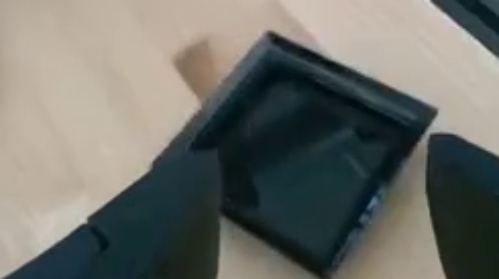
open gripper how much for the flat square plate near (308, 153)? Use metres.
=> 0.061 metres
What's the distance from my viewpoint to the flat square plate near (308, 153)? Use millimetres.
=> 196 millimetres
